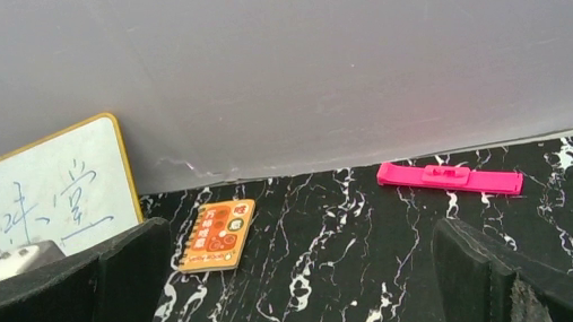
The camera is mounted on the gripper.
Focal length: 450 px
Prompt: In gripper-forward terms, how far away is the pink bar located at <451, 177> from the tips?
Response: 226 mm

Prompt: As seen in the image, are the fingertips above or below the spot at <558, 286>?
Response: Above

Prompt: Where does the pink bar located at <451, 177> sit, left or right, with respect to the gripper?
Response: Right

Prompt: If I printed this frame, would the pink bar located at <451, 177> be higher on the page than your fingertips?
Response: Yes

